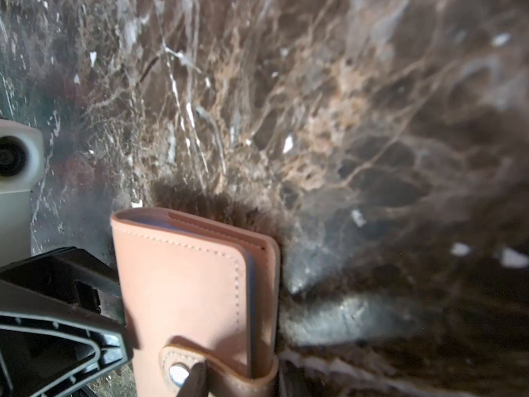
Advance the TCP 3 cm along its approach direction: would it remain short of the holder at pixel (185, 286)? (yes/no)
no
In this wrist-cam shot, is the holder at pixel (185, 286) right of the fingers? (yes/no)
no
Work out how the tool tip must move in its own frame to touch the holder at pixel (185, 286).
2.0 cm to the left / 2.8 cm up / 1.1 cm forward
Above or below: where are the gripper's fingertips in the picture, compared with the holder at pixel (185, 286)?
below
